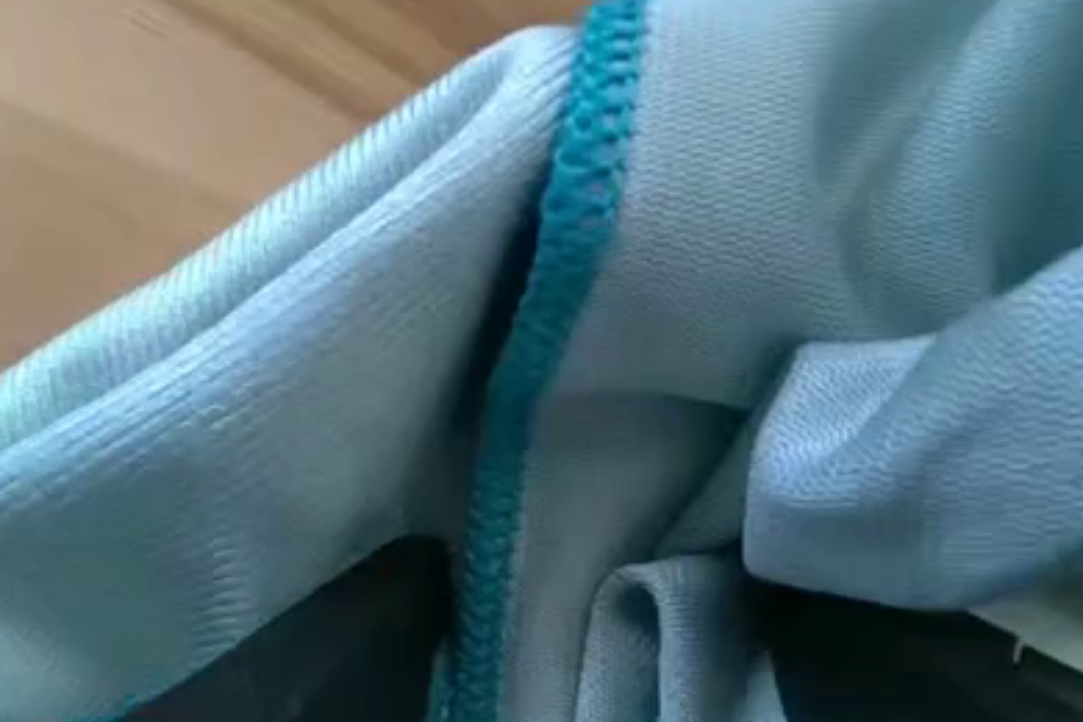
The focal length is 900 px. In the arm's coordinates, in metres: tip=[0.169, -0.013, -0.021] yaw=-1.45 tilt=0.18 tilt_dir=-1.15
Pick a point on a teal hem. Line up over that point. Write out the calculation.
Teal hem: pixel (517, 384)
Spot straight below the gripper: (605, 574)
Gap right in the image ≈ -0.014 m
Gap up in the image ≈ 0.029 m
Image right, in the arm's axes = (cos(yaw), sin(yaw)) = (cos(-1.45), sin(-1.45)) = (0.121, -0.993)
Image up, in the arm's axes = (-sin(yaw), cos(yaw)) = (0.993, 0.121)
Move = gap right × image right + gap up × image up = -0.014 × (0.121, -0.993) + 0.029 × (0.993, 0.121) = (0.027, 0.017) m
Target = tip + move = (0.169, -0.013) + (0.027, 0.017) = (0.196, 0.004) m
Length of the move = √(0.027² + 0.017²) = 0.032 m
Already lined up (within 0.02 m)? 0.032 ≥ 0.02, so no
